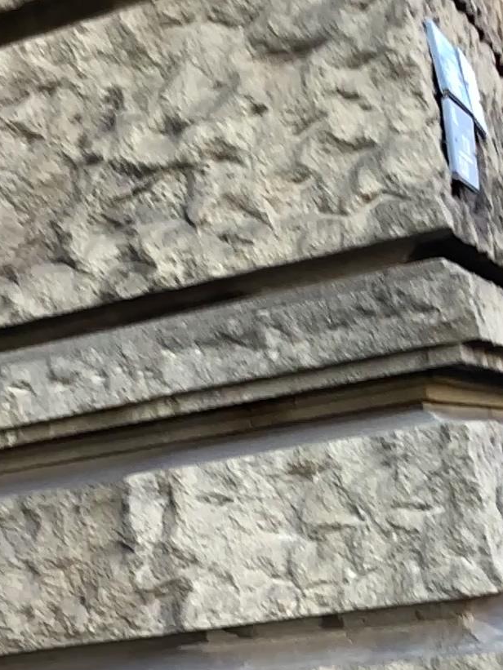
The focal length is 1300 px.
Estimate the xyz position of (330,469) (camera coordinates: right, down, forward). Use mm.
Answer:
(110, 187, 1819)

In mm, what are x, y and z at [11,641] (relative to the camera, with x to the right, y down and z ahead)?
(-369, 472, 1997)

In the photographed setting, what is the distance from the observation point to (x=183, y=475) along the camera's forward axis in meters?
1.91

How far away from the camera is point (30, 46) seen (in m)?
2.06

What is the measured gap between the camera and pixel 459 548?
5.84 feet

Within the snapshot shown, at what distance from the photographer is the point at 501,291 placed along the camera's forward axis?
2016 mm

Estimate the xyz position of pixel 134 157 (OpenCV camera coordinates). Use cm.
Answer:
(-18, -27, 198)

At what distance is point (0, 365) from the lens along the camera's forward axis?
6.61ft

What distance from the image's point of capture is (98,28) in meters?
2.03

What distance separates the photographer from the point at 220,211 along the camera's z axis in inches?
75.7

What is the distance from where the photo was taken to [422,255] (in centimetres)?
182

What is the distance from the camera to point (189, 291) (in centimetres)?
194

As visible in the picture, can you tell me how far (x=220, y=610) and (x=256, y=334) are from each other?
0.40m
